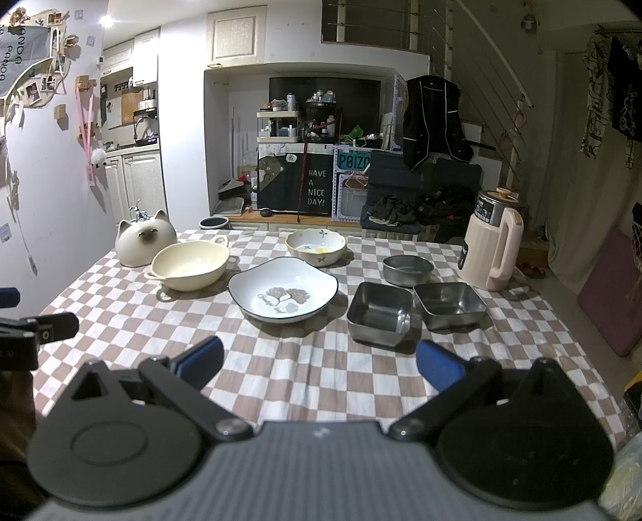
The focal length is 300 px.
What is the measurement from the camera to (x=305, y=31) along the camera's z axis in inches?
63.25

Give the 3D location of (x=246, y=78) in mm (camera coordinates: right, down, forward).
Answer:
(-657, -1708, 2162)

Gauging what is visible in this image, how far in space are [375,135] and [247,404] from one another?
2233 millimetres

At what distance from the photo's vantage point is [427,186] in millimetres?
2066

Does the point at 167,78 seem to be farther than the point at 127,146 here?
No

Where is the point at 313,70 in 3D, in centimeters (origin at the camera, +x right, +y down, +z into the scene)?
(-6.3, -160.5, 198.1)

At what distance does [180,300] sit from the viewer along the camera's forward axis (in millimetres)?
567

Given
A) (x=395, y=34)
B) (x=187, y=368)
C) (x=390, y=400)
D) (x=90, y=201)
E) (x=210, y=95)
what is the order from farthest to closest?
(x=210, y=95) → (x=395, y=34) → (x=90, y=201) → (x=390, y=400) → (x=187, y=368)

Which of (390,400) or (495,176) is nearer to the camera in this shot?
(390,400)

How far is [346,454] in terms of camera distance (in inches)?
1.90

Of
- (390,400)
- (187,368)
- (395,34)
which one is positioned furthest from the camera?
(395,34)

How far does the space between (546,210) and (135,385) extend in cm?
325.8

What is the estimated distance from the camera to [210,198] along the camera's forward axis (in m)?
2.351

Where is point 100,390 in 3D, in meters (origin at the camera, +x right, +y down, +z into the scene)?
(-0.068, 0.036, 0.069)

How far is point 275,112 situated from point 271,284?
1931 mm

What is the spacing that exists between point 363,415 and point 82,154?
1.453 m

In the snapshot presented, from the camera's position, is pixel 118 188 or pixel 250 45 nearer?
pixel 250 45

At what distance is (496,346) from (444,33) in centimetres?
226.3

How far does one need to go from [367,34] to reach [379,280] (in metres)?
2.010

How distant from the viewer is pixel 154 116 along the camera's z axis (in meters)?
2.148

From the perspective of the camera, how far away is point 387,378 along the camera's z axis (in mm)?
424

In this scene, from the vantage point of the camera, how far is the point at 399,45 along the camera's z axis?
166.2cm

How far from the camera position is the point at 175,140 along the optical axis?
2065 mm
